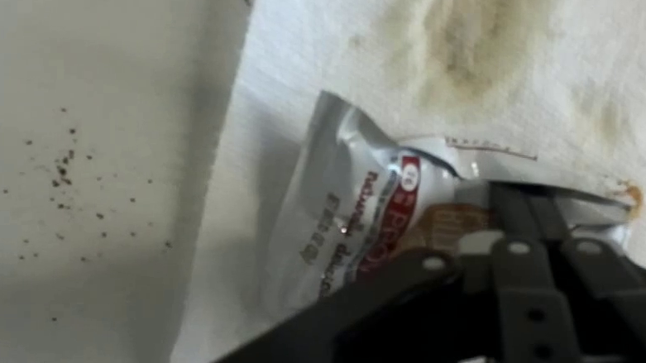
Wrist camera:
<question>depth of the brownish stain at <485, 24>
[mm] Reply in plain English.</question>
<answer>Relative to the camera, the brownish stain at <485, 24> sits at a depth of 151 mm.</answer>
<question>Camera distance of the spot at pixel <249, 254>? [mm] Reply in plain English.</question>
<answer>The range from the camera to the spot at pixel <249, 254> is 171 mm.</answer>
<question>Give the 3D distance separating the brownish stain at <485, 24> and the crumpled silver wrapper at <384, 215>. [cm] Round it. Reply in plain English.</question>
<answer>The Euclidean distance from the brownish stain at <485, 24> to the crumpled silver wrapper at <384, 215> measures 6 cm.</answer>
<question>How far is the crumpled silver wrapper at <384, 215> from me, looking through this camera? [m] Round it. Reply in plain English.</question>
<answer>The range from the camera to the crumpled silver wrapper at <384, 215> is 0.16 m.</answer>
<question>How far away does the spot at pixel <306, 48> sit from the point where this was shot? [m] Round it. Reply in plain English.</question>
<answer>Looking through the camera, the spot at pixel <306, 48> is about 0.16 m away.</answer>
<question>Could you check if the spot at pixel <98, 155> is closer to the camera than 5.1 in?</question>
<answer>No</answer>
